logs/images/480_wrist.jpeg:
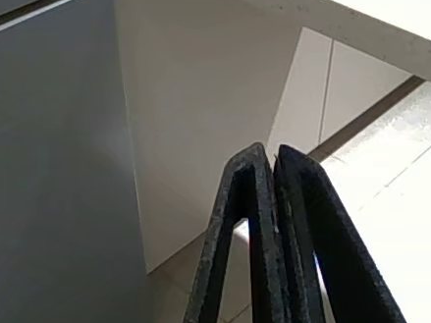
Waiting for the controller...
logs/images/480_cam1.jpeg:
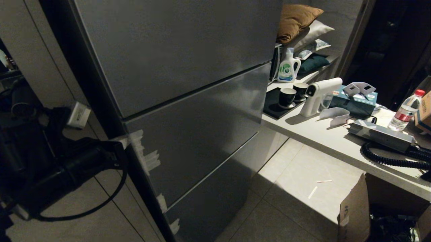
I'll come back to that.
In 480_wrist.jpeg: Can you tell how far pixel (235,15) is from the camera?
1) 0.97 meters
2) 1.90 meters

1)

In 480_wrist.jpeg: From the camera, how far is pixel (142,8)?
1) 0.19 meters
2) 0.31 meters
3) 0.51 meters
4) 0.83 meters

4)

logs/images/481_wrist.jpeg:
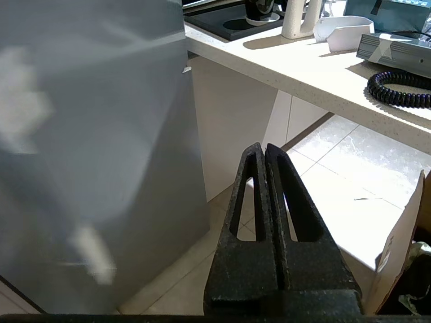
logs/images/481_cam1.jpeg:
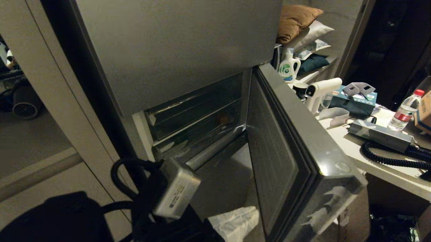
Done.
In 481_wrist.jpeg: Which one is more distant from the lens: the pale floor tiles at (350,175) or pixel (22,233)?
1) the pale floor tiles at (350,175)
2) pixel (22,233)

1)

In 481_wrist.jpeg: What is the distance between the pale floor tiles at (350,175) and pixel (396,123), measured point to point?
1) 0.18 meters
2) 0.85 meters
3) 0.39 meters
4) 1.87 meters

2)

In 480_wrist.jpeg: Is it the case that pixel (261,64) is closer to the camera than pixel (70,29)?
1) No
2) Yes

1)

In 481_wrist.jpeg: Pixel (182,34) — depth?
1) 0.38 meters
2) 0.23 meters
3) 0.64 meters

3)

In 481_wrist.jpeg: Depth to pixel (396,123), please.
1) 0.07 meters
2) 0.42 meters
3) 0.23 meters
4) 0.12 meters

2)

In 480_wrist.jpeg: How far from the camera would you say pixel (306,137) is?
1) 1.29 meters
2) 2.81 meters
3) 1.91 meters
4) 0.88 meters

1)

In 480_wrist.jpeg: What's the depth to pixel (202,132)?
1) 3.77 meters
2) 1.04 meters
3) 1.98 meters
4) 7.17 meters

2)

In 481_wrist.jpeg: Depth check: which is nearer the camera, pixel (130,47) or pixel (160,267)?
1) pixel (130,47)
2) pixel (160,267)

1)

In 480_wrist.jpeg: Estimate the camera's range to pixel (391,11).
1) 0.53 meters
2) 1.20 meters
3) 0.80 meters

1)

